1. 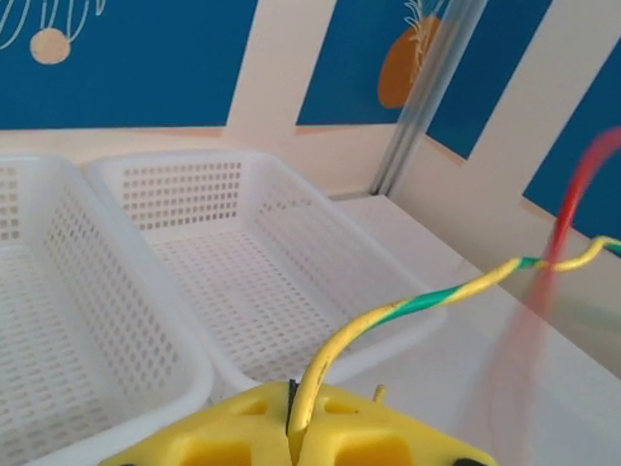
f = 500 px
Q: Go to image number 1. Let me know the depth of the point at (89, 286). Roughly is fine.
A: around 45cm
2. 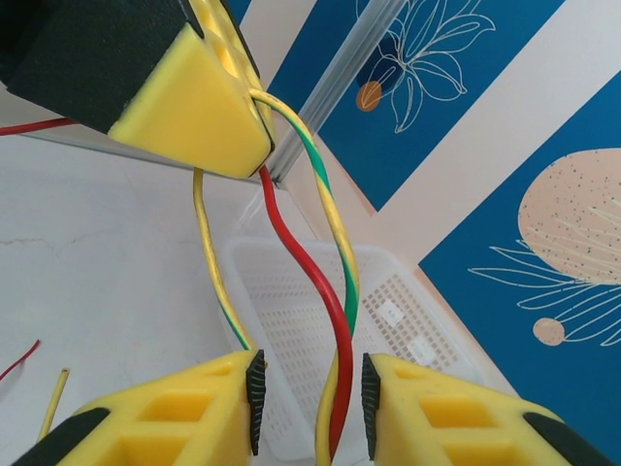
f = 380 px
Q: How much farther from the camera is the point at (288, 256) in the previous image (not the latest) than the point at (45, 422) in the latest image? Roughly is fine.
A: 34cm
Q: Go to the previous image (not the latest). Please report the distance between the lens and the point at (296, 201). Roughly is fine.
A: around 64cm
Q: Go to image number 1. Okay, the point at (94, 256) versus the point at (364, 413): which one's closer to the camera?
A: the point at (364, 413)
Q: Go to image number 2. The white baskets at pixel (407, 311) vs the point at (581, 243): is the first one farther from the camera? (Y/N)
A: Y
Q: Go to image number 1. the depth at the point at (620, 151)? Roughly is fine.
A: around 70cm
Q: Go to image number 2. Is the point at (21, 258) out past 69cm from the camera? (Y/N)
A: N
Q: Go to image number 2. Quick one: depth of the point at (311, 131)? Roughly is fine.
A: around 83cm
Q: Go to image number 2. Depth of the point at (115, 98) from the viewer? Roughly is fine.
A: around 10cm
